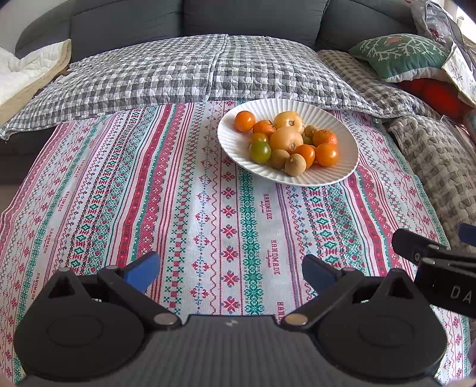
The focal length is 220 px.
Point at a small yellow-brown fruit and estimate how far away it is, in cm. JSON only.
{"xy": [294, 165], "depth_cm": 25.5}
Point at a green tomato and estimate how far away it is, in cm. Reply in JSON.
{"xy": [260, 149], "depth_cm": 27.2}
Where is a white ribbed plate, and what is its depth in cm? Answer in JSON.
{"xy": [235, 143], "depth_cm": 30.8}
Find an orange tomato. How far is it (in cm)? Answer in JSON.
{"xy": [245, 120], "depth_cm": 31.1}
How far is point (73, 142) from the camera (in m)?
0.374
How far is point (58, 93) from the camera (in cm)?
44.6
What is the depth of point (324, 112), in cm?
34.6
